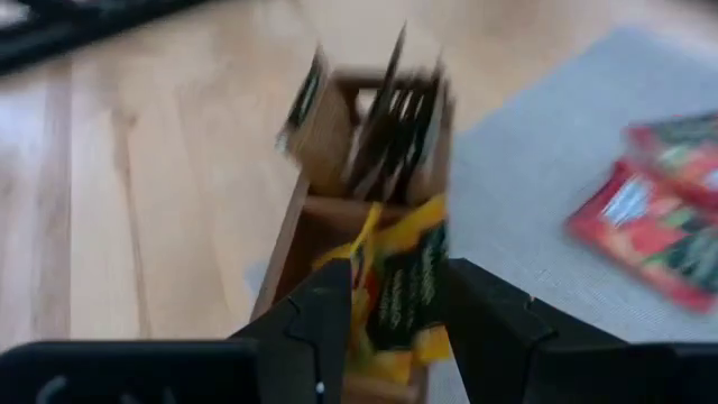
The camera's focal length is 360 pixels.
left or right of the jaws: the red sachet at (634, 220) Looks like right.
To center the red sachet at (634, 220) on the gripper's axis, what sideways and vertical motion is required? The gripper should go 5.6in to the right and 0.9in down.
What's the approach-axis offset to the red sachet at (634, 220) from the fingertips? 3.5in along the approach axis.
